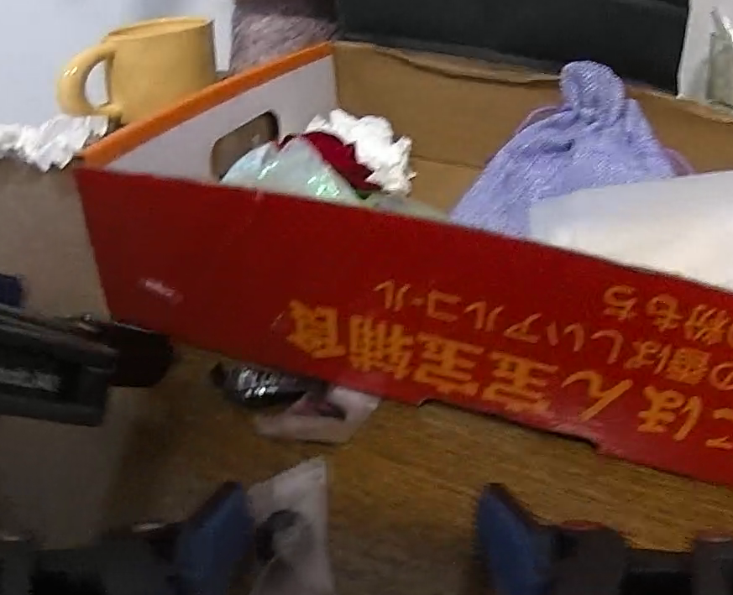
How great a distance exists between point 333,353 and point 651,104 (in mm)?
249

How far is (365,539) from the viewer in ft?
0.526

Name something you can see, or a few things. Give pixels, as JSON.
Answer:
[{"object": "small clear packet", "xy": [299, 544]}]

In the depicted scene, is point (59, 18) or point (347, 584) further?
point (59, 18)

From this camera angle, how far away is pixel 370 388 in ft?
0.675

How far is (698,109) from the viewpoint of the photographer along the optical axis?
314mm

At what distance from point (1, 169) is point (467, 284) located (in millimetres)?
402

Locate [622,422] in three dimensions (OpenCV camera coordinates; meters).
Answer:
(0.077, 0.037, 0.174)

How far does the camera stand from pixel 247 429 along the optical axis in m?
0.194

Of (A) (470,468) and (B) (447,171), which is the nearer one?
(A) (470,468)

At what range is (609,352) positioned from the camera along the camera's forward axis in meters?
0.162

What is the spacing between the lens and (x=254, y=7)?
49.3 centimetres

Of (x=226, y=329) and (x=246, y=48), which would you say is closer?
(x=226, y=329)

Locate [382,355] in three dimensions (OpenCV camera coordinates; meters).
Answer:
(0.005, 0.018, 0.195)

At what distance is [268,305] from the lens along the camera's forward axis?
0.659 ft

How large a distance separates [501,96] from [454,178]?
0.191 feet

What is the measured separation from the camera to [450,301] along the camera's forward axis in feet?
0.569

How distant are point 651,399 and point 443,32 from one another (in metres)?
0.357
